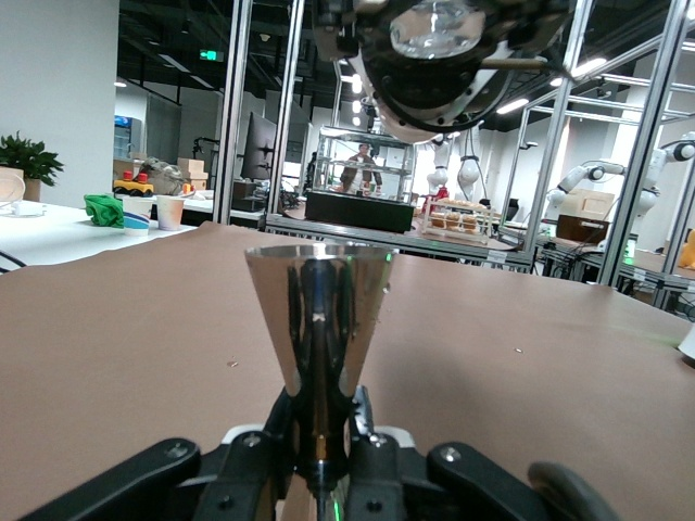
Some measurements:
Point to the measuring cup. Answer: [317, 327]
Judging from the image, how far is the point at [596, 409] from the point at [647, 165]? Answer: Roughly 104.2 cm
